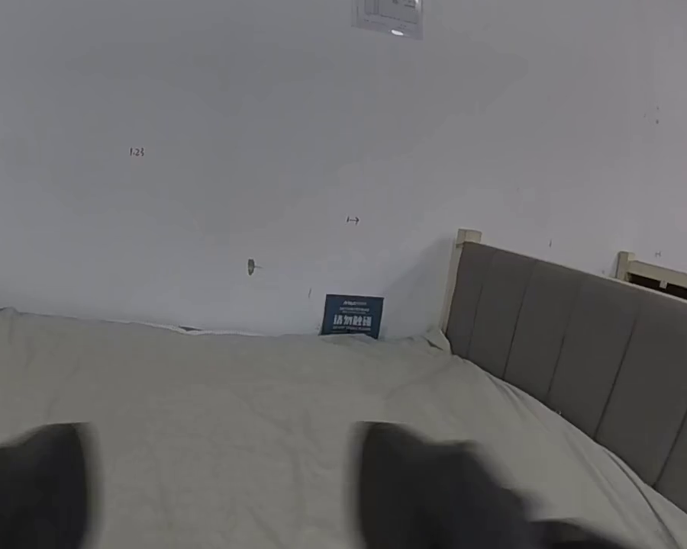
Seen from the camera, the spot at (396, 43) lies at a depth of 115 cm.
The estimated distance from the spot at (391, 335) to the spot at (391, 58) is 81 cm.
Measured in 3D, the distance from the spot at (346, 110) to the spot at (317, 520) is 100 cm.
